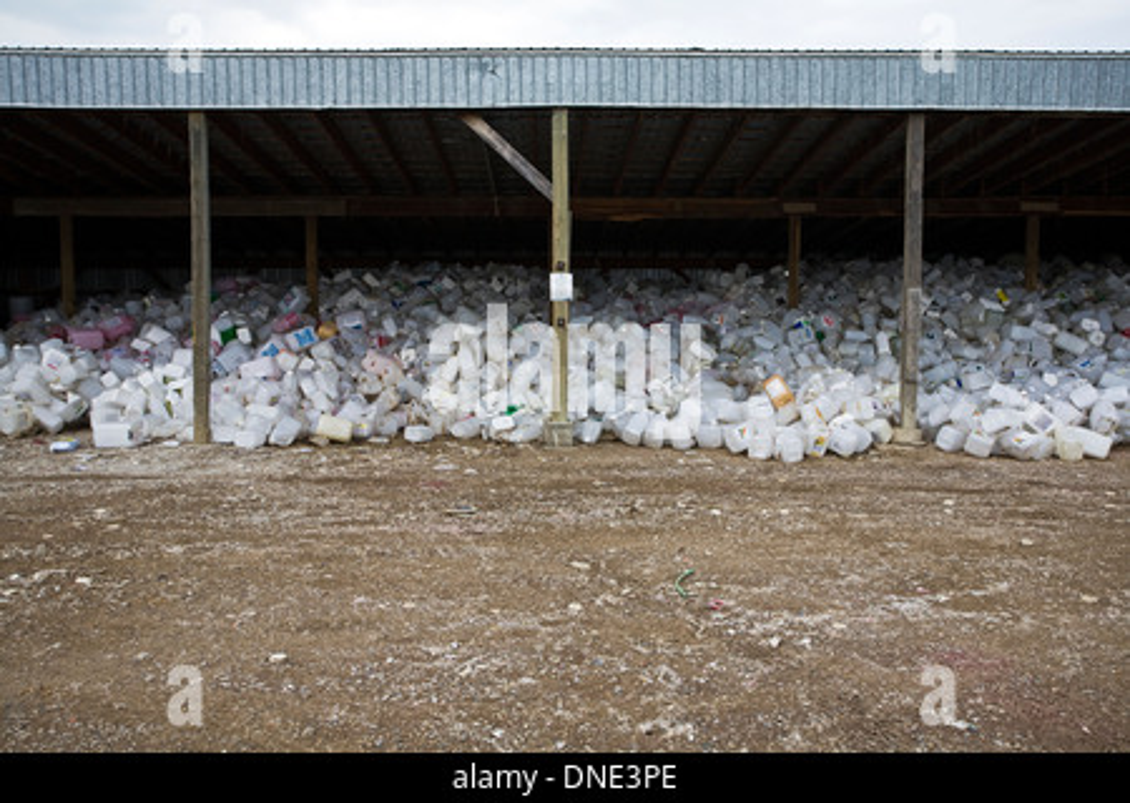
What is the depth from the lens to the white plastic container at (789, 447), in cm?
728.7
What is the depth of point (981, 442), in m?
7.461
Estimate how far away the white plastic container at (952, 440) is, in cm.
765.6
